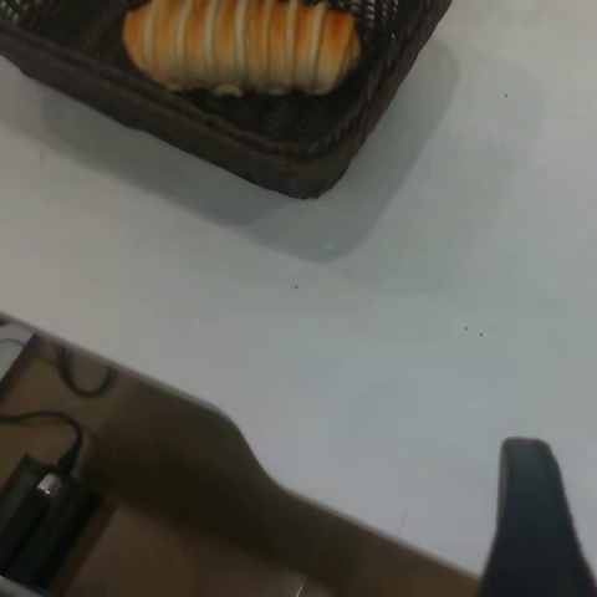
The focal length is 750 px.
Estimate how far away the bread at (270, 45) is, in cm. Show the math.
Actual size ≈ 14.9 cm
Opposite edges: (124, 44), (359, 47)
Apparent size = √((359 - 124)² + (47 - 44)²) = 235 px
Depth = focal length × actual size / apparent size = 750 × 14.9 / 235 = 47.6 cm
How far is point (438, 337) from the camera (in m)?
0.45
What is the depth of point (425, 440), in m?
0.43
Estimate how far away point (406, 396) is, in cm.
43.8
